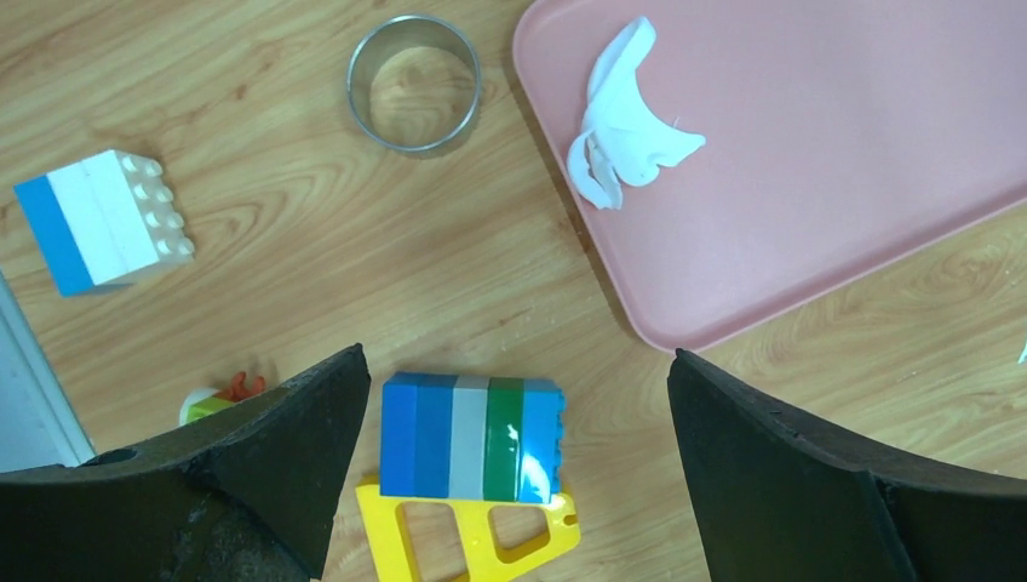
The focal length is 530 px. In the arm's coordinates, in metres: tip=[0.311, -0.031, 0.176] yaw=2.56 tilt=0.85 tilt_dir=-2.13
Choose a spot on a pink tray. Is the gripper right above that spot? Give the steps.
Pink tray: pixel (854, 100)
Spot straight below the gripper: (525, 313)
Error right in the picture ≈ 0.193 m
Error up in the picture ≈ 0.129 m
Picture right, in the arm's axes = (cos(yaw), sin(yaw)) = (cos(2.56), sin(2.56)) = (-0.836, 0.549)
Picture up, in the arm's axes = (-sin(yaw), cos(yaw)) = (-0.549, -0.836)
Move = error right × picture right + error up × picture up = 0.193 × (-0.836, 0.549) + 0.129 × (-0.549, -0.836) = (-0.232, -0.002) m
Target = tip + move = (0.311, -0.031) + (-0.232, -0.002) = (0.079, -0.033) m
Length of the move = √((-0.232)² + (-0.002)²) = 0.232 m
Lined up (within 0.02 m)? 0.232 ≥ 0.02, so no
